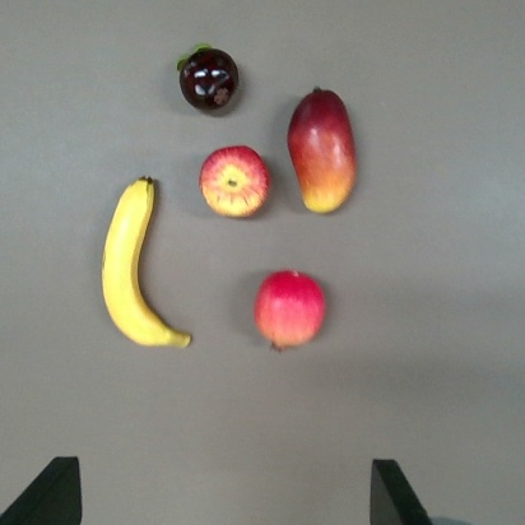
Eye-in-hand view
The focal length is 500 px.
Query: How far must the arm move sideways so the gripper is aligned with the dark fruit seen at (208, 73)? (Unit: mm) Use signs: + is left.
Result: +38
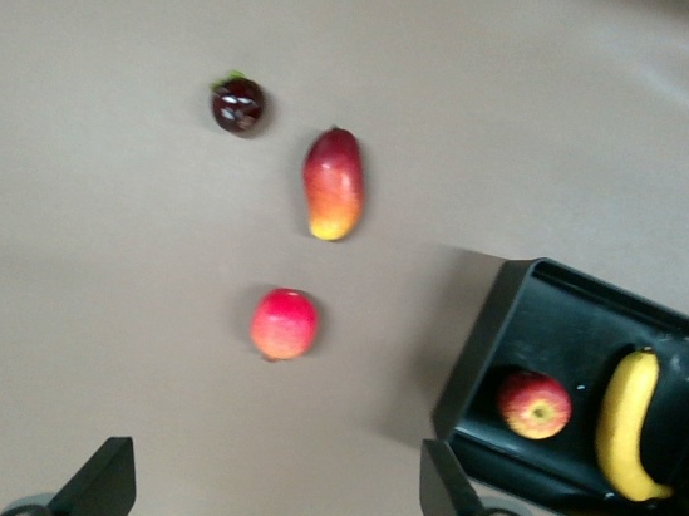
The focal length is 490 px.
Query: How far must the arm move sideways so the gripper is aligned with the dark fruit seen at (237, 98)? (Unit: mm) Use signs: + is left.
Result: +65
